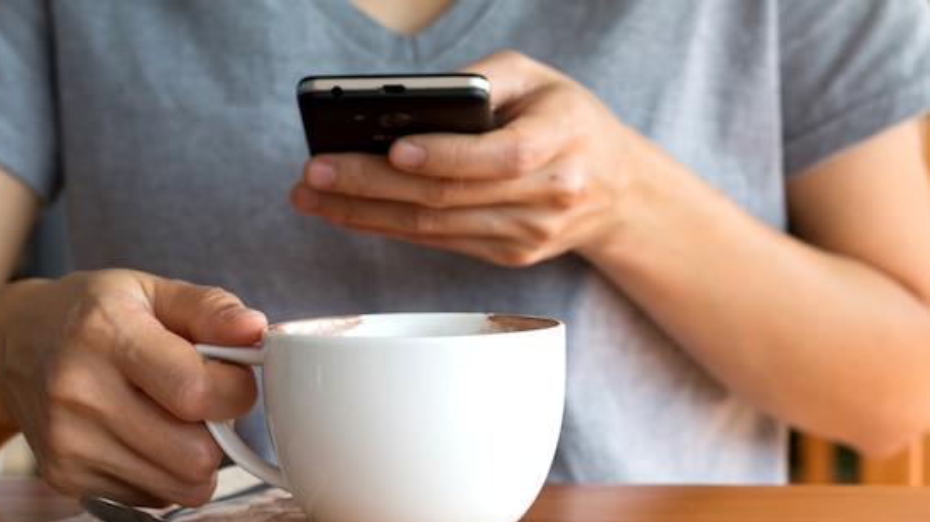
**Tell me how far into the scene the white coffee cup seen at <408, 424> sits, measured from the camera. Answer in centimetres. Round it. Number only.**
64

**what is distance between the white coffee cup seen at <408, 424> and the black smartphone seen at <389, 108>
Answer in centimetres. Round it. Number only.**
21

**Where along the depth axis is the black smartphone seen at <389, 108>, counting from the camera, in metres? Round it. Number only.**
0.82

